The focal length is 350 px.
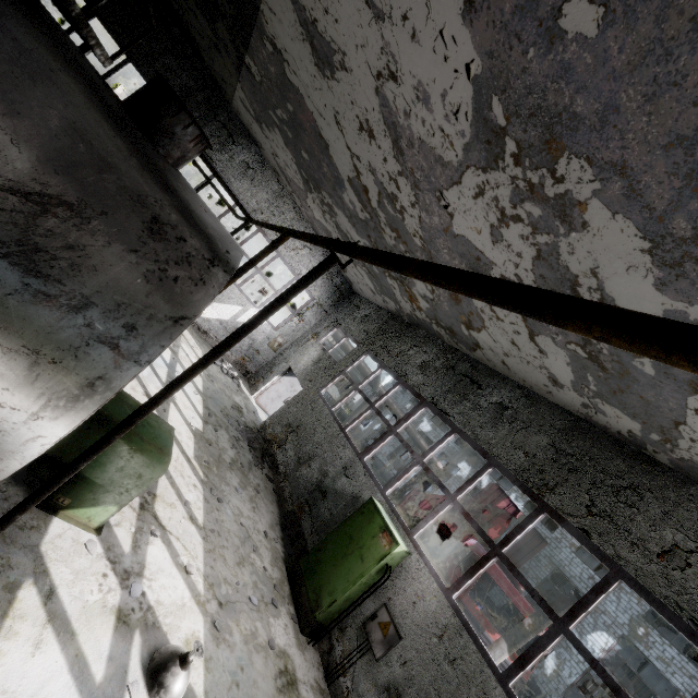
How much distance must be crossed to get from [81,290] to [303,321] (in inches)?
585

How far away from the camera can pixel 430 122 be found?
4898 millimetres

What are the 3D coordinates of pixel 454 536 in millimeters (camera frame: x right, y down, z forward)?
(4328, 7692, 14352)

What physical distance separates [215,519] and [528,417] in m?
6.91

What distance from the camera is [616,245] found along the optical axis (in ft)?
12.5

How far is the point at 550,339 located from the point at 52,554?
7.56 m

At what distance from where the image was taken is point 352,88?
19.3ft

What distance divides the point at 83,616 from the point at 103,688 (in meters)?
0.69

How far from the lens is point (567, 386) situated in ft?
22.1

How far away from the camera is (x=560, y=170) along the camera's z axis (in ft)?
12.3

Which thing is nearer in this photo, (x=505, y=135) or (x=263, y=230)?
(x=505, y=135)

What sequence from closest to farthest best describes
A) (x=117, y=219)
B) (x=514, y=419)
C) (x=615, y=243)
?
(x=117, y=219)
(x=615, y=243)
(x=514, y=419)

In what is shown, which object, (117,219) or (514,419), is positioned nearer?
(117,219)

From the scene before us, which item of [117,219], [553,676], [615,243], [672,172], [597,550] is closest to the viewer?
[117,219]

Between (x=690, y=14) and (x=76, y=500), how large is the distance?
7112 millimetres

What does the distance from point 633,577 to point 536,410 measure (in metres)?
3.30

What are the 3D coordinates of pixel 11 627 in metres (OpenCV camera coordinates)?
(-3.01, 2.48, 3.11)

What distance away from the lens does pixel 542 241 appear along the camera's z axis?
15.4 feet

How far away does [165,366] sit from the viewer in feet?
32.6

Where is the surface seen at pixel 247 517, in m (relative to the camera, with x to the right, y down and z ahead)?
(-2.31, 3.82, 7.92)

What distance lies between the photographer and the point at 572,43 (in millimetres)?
2889

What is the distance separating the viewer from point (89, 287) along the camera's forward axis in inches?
97.2

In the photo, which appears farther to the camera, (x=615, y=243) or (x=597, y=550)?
(x=597, y=550)
